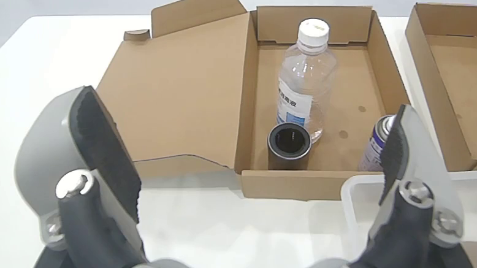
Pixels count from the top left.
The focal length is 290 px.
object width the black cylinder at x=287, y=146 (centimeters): 5.0
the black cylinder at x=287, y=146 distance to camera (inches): 13.9
